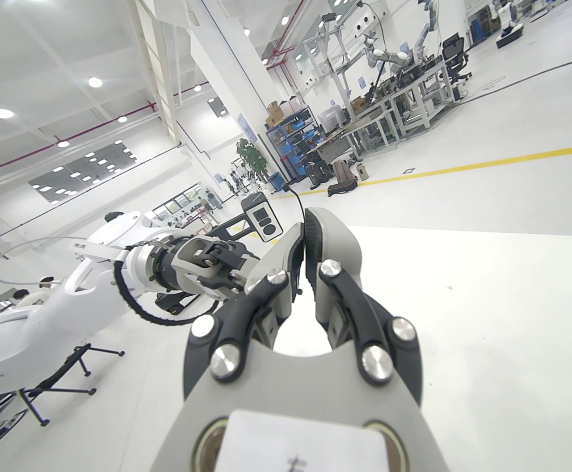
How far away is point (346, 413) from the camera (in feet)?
0.170

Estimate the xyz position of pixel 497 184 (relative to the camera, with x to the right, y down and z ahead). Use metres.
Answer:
(1.523, -0.282, 1.565)

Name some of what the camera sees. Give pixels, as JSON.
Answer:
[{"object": "zip tie", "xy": [299, 200]}]

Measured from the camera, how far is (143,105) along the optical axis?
6441mm

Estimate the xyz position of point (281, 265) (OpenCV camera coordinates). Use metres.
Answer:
(-0.011, 0.022, 0.096)

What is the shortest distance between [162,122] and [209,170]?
7.455ft

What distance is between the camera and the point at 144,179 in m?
6.211

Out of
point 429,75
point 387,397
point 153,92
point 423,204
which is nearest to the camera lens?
point 387,397

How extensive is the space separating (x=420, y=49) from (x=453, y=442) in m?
4.568

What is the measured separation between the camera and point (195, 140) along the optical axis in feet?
21.752

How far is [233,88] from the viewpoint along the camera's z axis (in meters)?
4.338

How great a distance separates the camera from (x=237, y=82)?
4.369 m

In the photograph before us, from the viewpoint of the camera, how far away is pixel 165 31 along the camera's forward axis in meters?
4.419

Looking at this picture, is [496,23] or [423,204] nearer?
[423,204]

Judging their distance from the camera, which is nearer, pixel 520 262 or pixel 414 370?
pixel 414 370

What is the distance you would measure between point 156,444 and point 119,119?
8075mm

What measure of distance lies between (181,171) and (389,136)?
639.2cm

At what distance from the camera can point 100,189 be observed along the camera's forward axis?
18.720 ft
